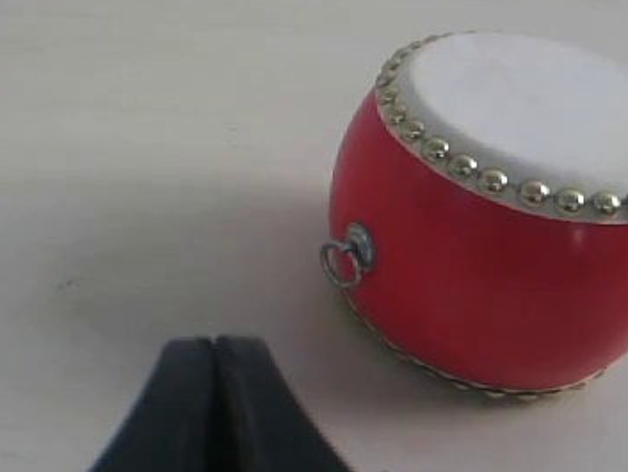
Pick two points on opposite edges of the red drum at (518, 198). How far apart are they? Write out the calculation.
Real size ≈ 14.2 cm
Endpoints: (433, 371), (591, 54)
Apparent size = √((591 − 433)² + (371 − 54)²) = 354 px
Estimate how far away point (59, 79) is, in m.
0.51
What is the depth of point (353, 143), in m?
0.34
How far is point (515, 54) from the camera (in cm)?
35.2
